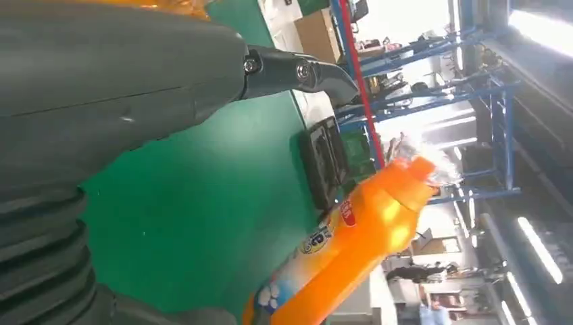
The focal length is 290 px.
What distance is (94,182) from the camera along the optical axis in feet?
0.943

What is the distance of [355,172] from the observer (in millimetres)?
2756

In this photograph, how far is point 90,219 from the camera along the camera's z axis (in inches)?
10.96

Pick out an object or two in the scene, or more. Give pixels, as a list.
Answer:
- held bottle (352, 247)
